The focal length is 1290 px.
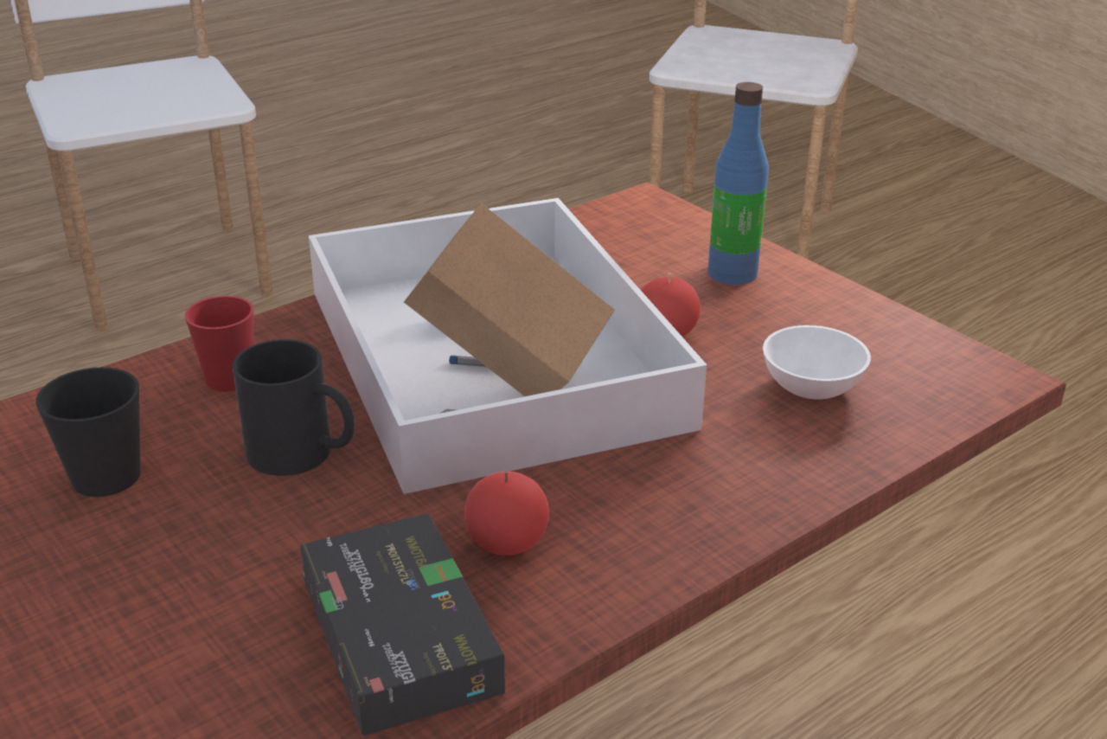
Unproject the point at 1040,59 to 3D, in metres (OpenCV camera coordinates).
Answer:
(1.370, -0.872, 3.631)

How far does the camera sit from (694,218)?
1.671 m

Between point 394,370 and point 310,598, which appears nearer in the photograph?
point 310,598

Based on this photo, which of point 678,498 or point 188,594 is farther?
point 678,498

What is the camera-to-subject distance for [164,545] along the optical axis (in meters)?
1.112

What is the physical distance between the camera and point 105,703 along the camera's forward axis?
3.144ft

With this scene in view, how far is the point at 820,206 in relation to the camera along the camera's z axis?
3497 millimetres

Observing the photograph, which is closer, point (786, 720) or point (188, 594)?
point (188, 594)

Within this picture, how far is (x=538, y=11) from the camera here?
4.981 meters

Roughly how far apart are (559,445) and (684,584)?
20.3 centimetres

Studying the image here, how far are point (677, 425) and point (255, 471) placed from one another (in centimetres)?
40.3

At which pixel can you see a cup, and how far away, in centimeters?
[98, 440], 112.8 centimeters

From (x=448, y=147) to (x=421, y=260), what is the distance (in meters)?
2.382

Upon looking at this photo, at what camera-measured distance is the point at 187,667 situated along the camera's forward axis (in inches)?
38.98

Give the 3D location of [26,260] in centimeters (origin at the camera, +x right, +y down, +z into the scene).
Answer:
(-130.5, -26.9, 319.6)

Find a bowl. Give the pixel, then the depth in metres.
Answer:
[815, 360], 1.356 metres

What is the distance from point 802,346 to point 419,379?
0.402 m

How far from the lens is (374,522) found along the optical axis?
3.742ft

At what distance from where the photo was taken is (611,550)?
111.0 cm
